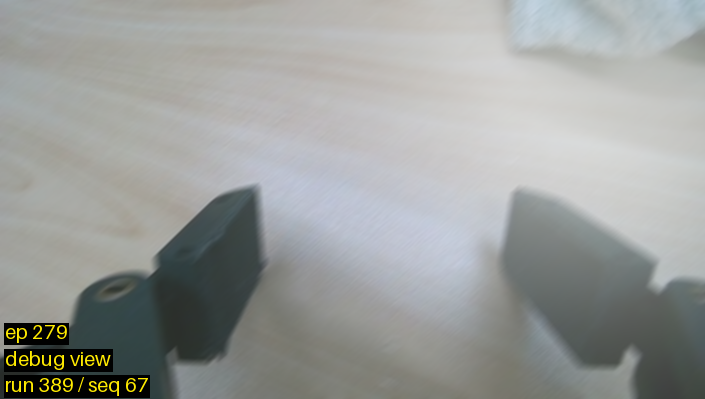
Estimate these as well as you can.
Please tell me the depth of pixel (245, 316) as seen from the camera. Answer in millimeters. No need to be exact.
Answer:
100mm
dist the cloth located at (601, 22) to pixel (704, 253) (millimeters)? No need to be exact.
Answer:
79mm
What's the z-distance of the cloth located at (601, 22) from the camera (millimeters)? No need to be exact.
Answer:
122mm
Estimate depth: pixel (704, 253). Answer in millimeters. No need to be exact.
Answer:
102mm
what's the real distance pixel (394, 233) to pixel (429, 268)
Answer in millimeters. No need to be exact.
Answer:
15mm
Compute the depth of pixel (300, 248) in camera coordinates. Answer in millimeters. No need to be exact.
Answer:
109mm
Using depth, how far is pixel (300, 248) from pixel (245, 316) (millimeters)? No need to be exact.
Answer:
24mm
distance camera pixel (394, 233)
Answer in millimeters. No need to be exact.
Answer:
110mm
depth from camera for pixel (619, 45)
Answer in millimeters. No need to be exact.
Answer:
120mm
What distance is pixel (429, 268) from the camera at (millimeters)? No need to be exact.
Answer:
104mm
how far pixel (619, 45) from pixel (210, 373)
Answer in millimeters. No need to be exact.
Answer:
161mm
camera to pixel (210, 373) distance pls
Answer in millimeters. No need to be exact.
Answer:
93mm
